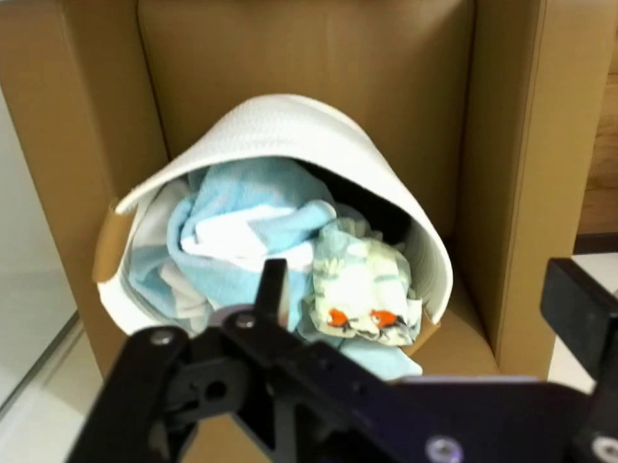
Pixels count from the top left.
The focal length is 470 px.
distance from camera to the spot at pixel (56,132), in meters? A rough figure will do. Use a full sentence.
Seen from the camera, the spot at pixel (56,132) lies at a depth of 0.62 meters.
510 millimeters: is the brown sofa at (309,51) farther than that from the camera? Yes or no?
Yes.
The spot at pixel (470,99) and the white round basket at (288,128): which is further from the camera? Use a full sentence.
For the spot at pixel (470,99) versus the white round basket at (288,128), the deeper object is the spot at pixel (470,99).
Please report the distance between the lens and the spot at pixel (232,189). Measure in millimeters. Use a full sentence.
Looking through the camera, the spot at pixel (232,189) is about 557 millimeters away.
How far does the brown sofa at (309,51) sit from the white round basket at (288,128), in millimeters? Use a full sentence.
Going straight from the white round basket at (288,128) to the brown sofa at (309,51) covers 282 millimeters.
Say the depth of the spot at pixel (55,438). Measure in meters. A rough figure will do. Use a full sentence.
The depth of the spot at pixel (55,438) is 0.90 meters.
